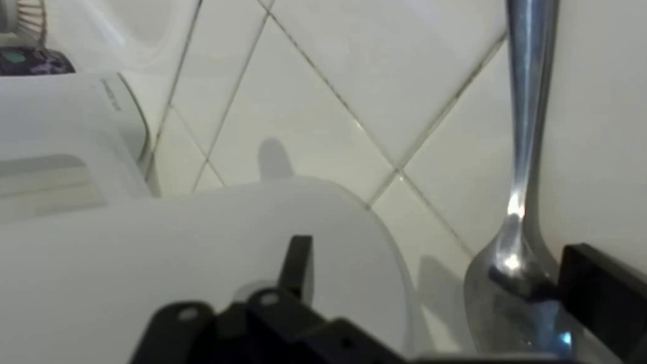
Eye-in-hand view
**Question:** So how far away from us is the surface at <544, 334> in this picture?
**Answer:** The distance between the lens and the surface at <544, 334> is 158 millimetres.

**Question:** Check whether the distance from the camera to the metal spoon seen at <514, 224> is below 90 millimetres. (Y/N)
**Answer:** N.

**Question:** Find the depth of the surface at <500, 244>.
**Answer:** The estimated depth of the surface at <500, 244> from the camera is 166 millimetres.

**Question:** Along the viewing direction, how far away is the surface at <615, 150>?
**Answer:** The surface at <615, 150> is at a depth of 136 millimetres.

